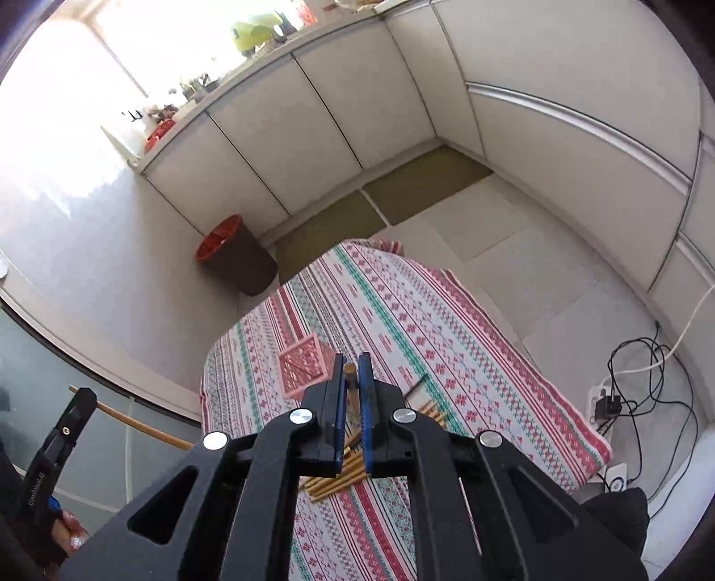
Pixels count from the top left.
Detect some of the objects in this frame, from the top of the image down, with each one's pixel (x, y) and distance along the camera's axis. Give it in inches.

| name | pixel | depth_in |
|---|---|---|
| green floor mat | [436, 175] | 42.5 |
| green floor mat | [352, 216] | 46.4 |
| brown trash bin | [230, 252] | 39.0 |
| pink plastic basket | [309, 361] | 14.9 |

